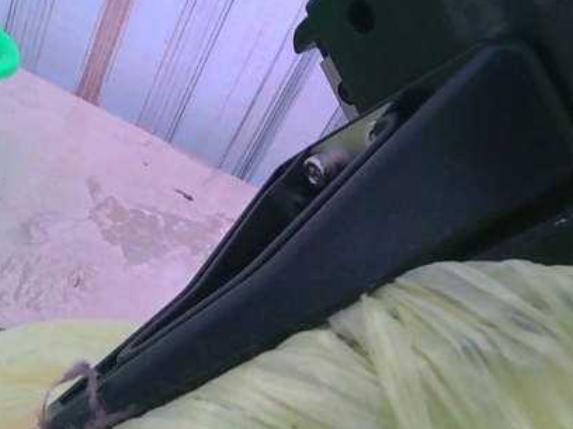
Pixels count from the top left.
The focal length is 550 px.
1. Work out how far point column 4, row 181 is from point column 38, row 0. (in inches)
Estimated: 12.1 in.
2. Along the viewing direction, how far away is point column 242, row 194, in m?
0.635 m.
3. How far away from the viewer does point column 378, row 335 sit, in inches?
Close to 2.7 in.
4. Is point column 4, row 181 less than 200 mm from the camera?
no
